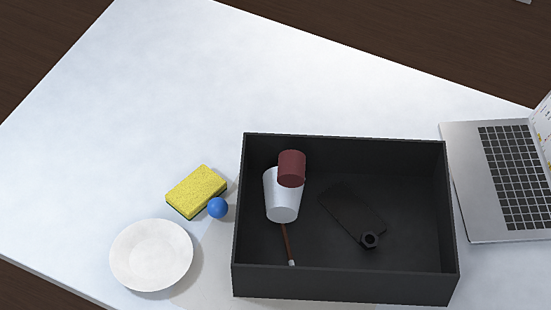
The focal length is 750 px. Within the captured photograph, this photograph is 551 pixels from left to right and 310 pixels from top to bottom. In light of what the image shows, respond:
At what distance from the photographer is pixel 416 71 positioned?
175.6cm

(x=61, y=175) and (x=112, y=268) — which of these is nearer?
(x=112, y=268)

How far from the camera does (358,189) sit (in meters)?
1.550

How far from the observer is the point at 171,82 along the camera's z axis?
1.731 metres

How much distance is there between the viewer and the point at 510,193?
1.535 m

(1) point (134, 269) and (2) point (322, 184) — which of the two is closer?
(1) point (134, 269)

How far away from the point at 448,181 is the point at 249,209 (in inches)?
15.63

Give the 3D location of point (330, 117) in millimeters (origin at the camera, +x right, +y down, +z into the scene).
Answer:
(123, -84, 1671)

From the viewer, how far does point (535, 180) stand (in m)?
1.555

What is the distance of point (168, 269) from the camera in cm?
143.5

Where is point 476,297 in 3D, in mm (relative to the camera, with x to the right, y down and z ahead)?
(378, 267, 1409)

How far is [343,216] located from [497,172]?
345mm

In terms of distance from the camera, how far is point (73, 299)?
239.3 centimetres

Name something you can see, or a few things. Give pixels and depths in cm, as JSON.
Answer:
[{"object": "sponge", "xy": [195, 191], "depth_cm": 151.8}, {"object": "laptop", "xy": [526, 168], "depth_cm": 157.3}, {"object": "pencil", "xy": [287, 244], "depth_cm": 145.9}, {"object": "cylinder", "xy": [291, 168], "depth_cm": 141.5}]

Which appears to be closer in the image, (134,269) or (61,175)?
(134,269)

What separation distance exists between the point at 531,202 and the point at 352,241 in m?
0.379

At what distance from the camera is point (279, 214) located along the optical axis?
1.458 metres

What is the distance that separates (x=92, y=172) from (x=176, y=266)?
299 mm
